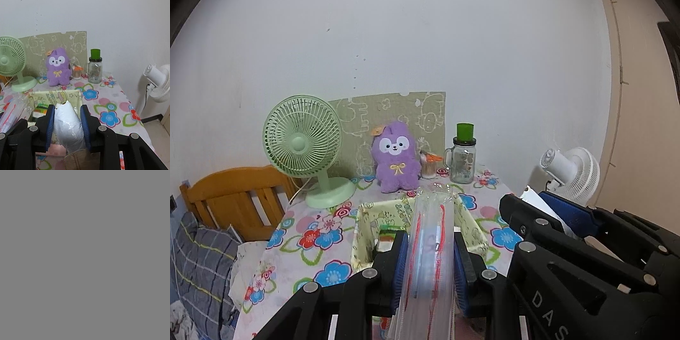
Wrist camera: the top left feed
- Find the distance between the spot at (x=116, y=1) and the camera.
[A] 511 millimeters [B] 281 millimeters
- A
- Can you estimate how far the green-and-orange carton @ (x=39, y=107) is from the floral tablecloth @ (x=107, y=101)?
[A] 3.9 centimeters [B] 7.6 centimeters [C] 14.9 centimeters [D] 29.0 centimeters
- D
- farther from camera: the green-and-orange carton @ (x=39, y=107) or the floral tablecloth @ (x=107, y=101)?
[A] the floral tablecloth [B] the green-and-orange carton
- A
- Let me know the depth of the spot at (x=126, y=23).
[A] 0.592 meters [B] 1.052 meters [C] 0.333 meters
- A
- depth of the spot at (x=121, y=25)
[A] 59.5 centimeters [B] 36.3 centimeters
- A
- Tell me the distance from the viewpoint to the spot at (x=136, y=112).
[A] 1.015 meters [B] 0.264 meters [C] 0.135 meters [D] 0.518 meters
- A
